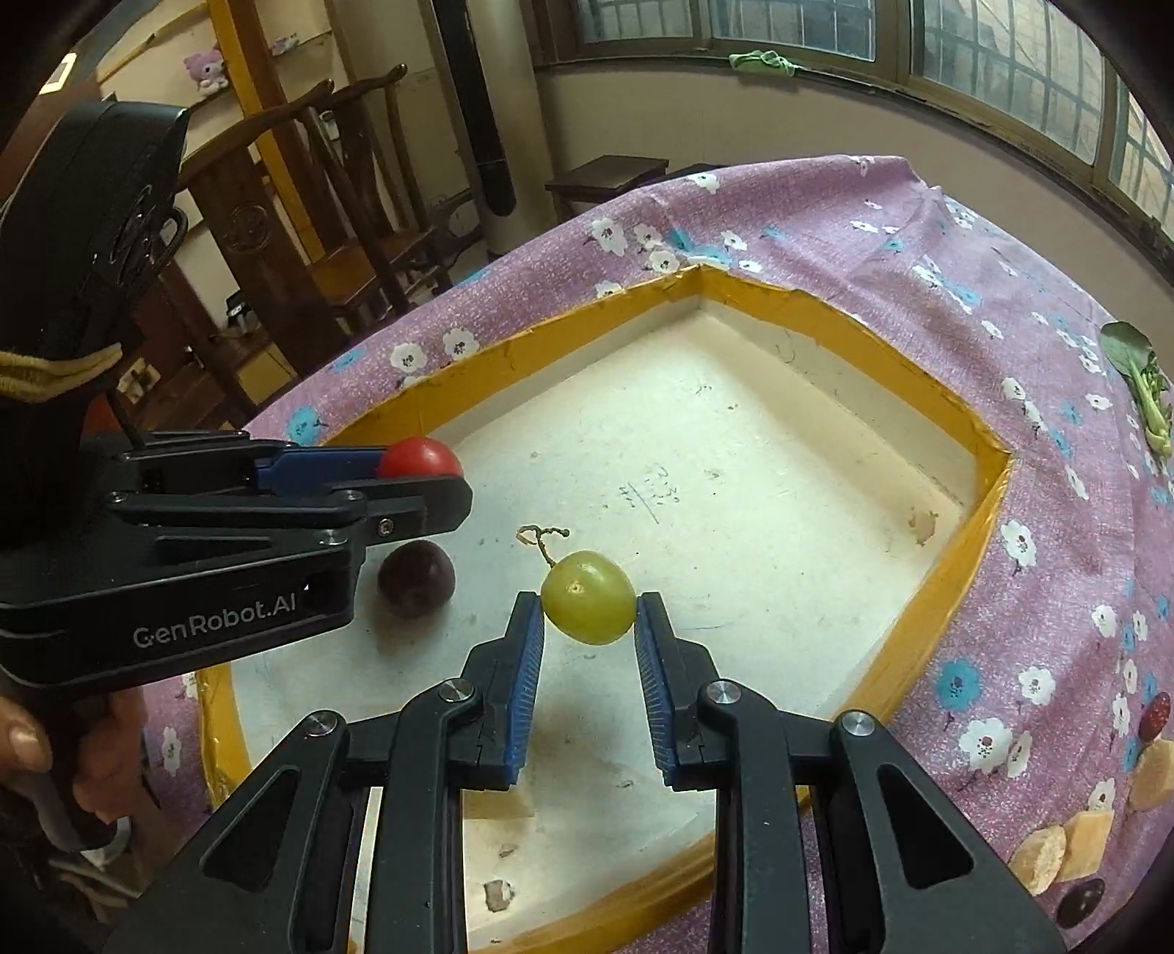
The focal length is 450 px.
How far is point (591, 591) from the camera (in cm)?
11.3
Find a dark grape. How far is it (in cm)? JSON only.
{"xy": [416, 577], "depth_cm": 14.5}
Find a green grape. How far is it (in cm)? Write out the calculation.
Location: (588, 599)
Opposite edges: (539, 595), (619, 566)
Span in pixels = sqrt((619 - 539)**2 + (595 - 566)**2) = 85 px
Actual span ~ 2.3 cm
Distance = focal length * actual span / span in pixels = 450 * 2.3 / 85 = 12.2 cm
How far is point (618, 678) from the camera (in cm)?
13.9
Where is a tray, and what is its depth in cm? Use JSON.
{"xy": [916, 400], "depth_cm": 14.6}
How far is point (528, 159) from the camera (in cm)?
143.4
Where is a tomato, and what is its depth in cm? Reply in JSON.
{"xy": [417, 456], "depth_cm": 14.4}
